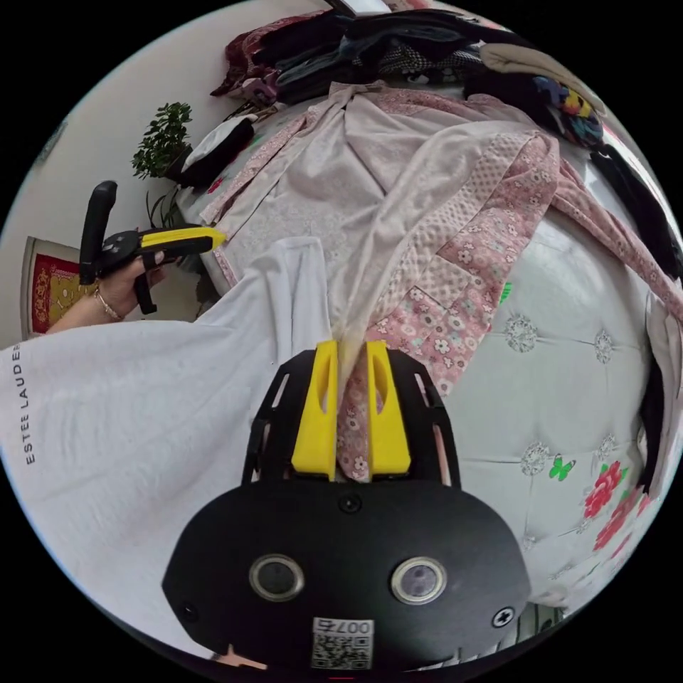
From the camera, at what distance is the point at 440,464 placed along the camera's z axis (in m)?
0.056

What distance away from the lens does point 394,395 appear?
0.081 meters

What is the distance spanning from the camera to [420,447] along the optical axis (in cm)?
6.1

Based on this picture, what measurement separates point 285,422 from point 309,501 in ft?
0.109

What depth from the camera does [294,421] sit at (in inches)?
2.81

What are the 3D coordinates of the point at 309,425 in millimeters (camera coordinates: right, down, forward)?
(-13, 30, 70)

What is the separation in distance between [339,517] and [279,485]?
0.019 metres

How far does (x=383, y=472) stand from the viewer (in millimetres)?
57

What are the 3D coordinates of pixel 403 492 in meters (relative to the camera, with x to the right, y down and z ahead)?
(0.017, 0.040, 0.044)

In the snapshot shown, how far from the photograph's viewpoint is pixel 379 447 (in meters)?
0.063

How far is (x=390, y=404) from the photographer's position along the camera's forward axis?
7.7 cm

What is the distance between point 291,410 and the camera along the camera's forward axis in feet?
0.247

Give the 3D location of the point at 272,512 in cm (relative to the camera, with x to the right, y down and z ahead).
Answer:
(-1.9, 4.5, 4.0)

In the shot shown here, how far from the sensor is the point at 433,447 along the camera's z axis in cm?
6.1
